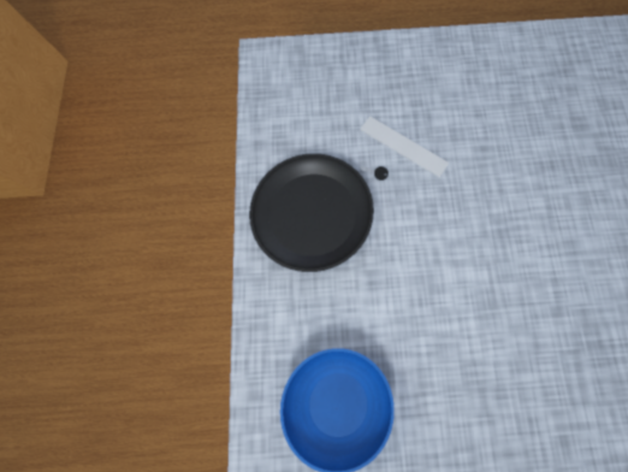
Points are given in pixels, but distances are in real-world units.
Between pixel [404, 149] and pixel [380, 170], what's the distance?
approx. 46mm
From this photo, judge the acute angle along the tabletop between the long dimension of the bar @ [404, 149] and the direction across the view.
approx. 36°
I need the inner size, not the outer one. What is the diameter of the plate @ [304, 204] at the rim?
approx. 155mm
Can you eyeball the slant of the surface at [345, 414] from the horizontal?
approx. 0°
